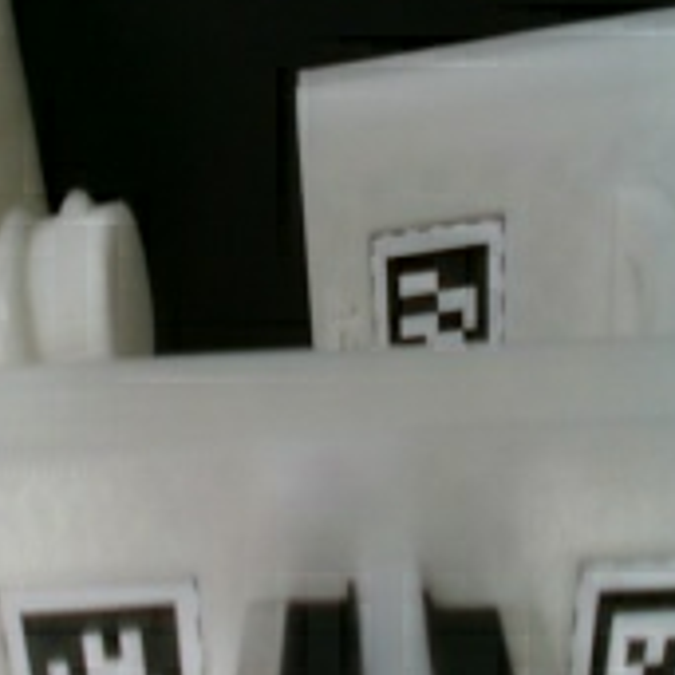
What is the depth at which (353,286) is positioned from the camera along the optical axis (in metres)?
0.12

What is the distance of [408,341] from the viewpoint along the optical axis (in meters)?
0.12

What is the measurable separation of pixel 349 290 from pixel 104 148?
5.1cm

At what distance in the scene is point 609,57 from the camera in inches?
4.45

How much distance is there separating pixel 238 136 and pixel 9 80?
41 millimetres

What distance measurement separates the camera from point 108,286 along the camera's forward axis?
94 millimetres

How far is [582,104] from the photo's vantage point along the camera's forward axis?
0.373ft

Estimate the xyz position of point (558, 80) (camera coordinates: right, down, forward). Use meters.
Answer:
(0.040, -0.026, 0.113)

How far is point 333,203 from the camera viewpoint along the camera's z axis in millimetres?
116

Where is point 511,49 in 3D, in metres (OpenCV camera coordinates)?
(0.031, -0.029, 0.112)

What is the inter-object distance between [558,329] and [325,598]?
0.07 meters

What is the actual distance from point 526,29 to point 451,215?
0.03 m

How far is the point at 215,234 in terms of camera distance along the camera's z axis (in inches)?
5.05

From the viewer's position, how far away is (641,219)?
0.11 metres

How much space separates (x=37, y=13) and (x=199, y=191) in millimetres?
35

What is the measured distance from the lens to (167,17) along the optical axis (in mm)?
119

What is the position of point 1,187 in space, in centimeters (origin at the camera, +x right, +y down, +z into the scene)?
(-5.9, -1.5, 11.0)

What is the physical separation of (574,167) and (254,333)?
67 millimetres
